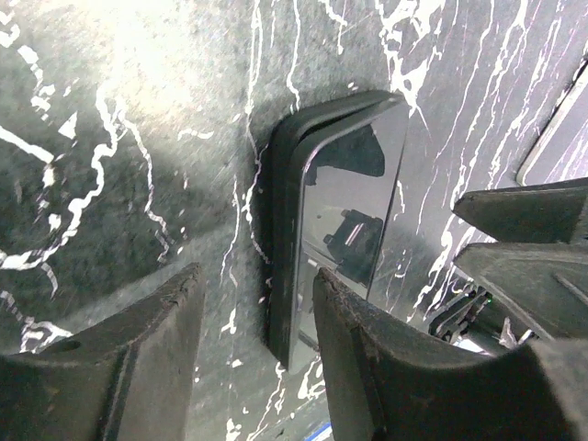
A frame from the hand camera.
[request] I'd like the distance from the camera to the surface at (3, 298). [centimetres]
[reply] Somewhere near 11.3 cm.
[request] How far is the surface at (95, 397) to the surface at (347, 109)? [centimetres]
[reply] roughly 13.7 cm
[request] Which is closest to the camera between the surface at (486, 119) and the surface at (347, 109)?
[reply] The surface at (347, 109) is closest.
